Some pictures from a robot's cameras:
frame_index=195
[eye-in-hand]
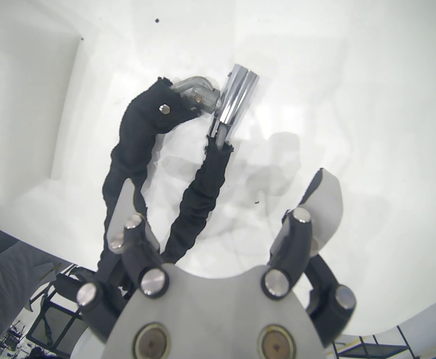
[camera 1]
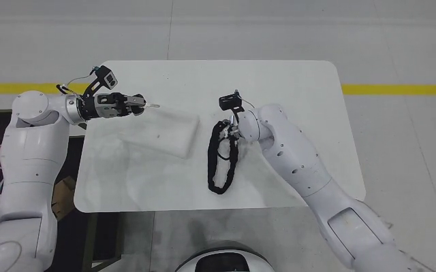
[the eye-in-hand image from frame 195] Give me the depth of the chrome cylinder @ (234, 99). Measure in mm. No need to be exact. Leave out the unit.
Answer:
102
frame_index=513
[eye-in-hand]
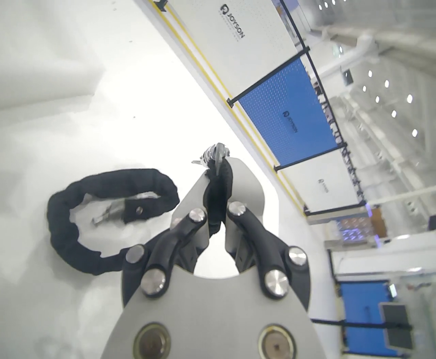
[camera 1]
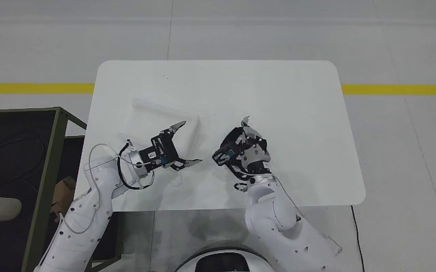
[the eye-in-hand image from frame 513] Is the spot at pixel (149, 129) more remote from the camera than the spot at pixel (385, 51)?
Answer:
No
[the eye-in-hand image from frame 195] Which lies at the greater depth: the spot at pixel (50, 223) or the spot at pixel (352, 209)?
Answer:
spot at pixel (50, 223)
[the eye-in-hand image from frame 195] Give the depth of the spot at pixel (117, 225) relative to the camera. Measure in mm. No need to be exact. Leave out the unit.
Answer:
85
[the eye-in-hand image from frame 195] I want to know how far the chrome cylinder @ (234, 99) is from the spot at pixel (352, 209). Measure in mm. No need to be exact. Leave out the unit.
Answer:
148
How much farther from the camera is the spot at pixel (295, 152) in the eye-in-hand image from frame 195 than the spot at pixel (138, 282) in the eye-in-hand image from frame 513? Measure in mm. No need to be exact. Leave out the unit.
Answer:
66
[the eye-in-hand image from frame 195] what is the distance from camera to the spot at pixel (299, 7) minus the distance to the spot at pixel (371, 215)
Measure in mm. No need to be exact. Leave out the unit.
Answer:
-60
